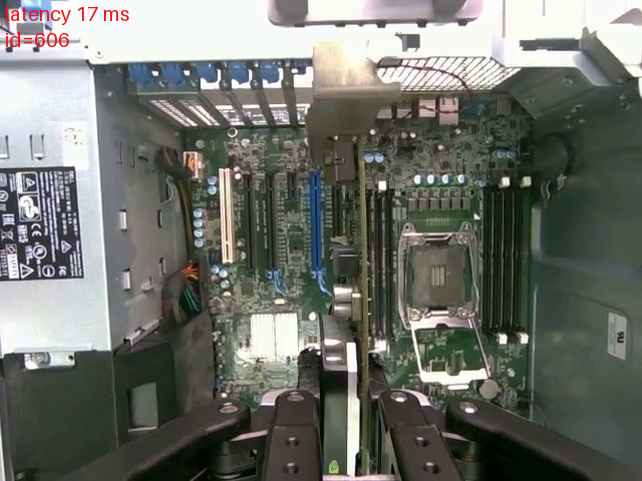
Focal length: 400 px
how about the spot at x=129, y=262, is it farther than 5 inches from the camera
Yes.

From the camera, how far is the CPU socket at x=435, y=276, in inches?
Somewhere near 14.8 inches.

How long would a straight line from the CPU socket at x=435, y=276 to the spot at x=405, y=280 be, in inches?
About 1.2 inches.

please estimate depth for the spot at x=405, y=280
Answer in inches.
14.7 inches or so.

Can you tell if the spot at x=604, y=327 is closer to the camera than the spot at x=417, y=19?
Yes.

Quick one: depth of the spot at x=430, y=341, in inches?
Looks like 15.0 inches.

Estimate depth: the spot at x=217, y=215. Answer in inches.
Estimated at 14.5 inches.

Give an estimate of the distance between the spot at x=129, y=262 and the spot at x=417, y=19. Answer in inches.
Somewhere around 13.2 inches.

